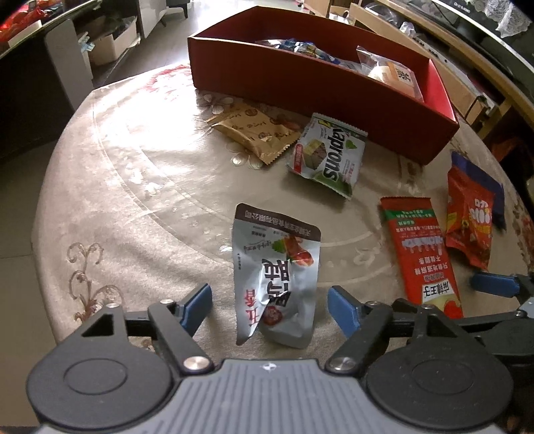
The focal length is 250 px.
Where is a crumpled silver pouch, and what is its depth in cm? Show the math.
Position in the image: (277, 273)
Edges: (271, 339), (277, 213)
Span in the image = sqrt((277 - 271)^2 + (339 - 213)^2) = 126 px
Actual span ≈ 8.1 cm
Depth = focal length * actual span / span in the image = 250 * 8.1 / 126 = 16.1 cm
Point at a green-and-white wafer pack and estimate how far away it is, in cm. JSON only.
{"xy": [328, 157], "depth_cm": 19.4}
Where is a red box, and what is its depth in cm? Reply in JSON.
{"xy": [316, 86], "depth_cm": 20.0}
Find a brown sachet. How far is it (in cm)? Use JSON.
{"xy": [257, 130], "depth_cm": 20.8}
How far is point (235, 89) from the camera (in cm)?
23.3
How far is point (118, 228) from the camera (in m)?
0.169
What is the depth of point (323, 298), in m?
0.163
